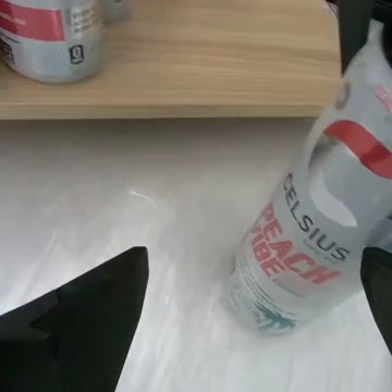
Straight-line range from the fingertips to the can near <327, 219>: 31 millimeters.
